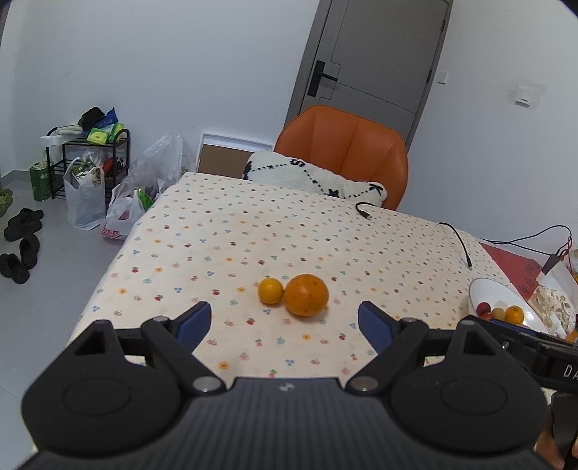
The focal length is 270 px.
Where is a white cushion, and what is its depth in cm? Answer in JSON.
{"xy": [310, 177], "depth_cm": 85.6}
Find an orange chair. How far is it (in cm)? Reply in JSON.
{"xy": [346, 144], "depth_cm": 92.8}
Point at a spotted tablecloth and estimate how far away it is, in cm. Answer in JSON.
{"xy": [252, 231], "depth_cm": 36.4}
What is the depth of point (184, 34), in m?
1.18
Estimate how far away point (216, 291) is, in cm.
25.7
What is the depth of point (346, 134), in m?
0.92
